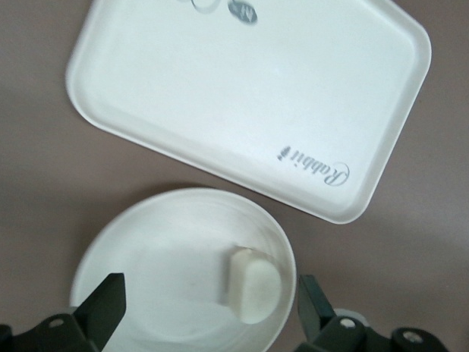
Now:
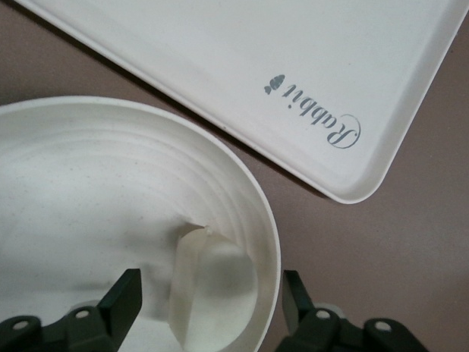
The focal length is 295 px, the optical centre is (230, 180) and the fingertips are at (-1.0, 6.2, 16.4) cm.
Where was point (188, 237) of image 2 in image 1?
[237, 255]
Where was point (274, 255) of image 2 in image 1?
[290, 263]
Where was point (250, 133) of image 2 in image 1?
[270, 187]
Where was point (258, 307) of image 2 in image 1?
[282, 295]
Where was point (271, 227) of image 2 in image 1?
[287, 246]
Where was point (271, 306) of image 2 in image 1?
[291, 295]
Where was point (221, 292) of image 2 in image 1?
[258, 288]
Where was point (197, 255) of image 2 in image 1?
[243, 267]
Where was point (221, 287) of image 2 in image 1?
[259, 285]
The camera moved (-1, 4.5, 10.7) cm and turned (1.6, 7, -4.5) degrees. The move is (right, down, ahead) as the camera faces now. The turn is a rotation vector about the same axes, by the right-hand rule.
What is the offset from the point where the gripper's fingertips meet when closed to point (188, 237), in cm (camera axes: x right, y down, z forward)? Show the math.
Match in image 1: (237, 255)
Lens distortion: small
Without the rotation = (237, 255) rotated by (-1.6, -7, 4.5) degrees = (194, 263)
Shift in y = 263 − 237 = 26 px
Pixels from centre = 263 − 180 = 83 px
Depth = (focal length × move down − pixels from centre × move ahead) ÷ shift = (295 × 4.5 − 83 × 10.7) ÷ 26 = (1327.5 − 888.1) ÷ 26 = 439.4 ÷ 26 = 16.9 cm
Right of the camera = (x − centre x) × depth ÷ focal length = (188 − 230) × 16.9 ÷ 295 = -2.4 cm
Down from the camera = (y − centre y) × depth ÷ focal length = (237 − 180) × 16.9 ÷ 295 = 3.3 cm
Offset = (right, down, depth) − fingertips = (-2.4, 3.3, 16.9) − (-1.0, 6.2, 16.4) = (-1.4, -2.9, 0.5) cm
Between the fingers? no
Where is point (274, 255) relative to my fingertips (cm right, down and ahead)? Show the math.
Match in image 1: (290, 263)
Lens distortion: small
Without the rotation = (290, 263) rotated by (-1.6, -7, 4.5) degrees = (247, 274)
Shift in x = 247 − 274 = -27 px
Pixels from centre = 247 − 230 = 17 px
Depth = (focal length × move right − pixels from centre × move ahead) ÷ shift = (295 × (-1) − 17 × 10.7) ÷ (-27) = (-295 − 181.9) ÷ (-27) = -476.9 ÷ (-27) = 17.7 cm
Right of the camera = (x − centre x) × depth ÷ focal length = (274 − 230) × 17.7 ÷ 295 = 2.6 cm
Down from the camera = (y − centre y) × depth ÷ focal length = (255 − 180) × 17.7 ÷ 295 = 4.5 cm
Offset = (right, down, depth) − fingertips = (2.6, 4.5, 17.7) − (-1.0, 6.2, 16.4) = (3.6, -1.7, 1.3) cm
Between the fingers? maybe
